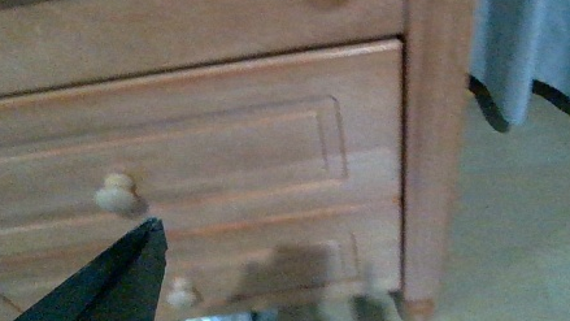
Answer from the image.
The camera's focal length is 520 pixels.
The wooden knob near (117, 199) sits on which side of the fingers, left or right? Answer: left
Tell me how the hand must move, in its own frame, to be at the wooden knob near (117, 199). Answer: left by 0.154 m / down by 0.153 m / forward by 0.202 m
